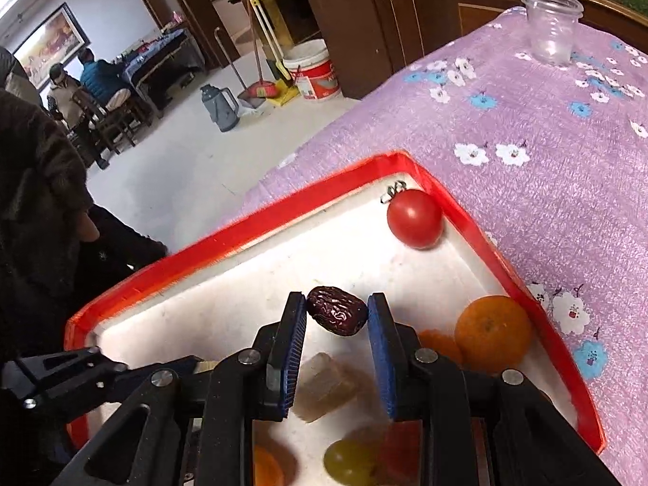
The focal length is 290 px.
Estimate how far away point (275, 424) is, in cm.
12.1
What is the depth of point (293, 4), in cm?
147.0
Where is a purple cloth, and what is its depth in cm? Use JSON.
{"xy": [557, 159], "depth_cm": 16.4}
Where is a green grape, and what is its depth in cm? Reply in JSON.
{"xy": [349, 460], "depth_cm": 9.0}
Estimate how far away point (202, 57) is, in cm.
289.7
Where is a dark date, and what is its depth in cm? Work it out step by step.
Location: (335, 309)
Opposite edges: (326, 329), (345, 291)
Span in the image = √((345 − 326)² + (329 − 291)²) = 42 px
Real span ≈ 1.8 cm
Depth = focal length × real span ÷ span in the image = 290 × 1.8 ÷ 42 = 12.4 cm
